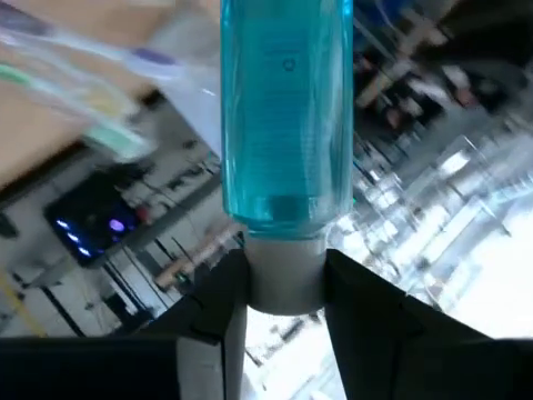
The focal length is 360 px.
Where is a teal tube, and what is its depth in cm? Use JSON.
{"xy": [285, 111], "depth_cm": 8.0}
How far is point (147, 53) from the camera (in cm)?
39.9
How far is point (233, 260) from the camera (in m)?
0.094
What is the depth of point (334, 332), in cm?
8.7
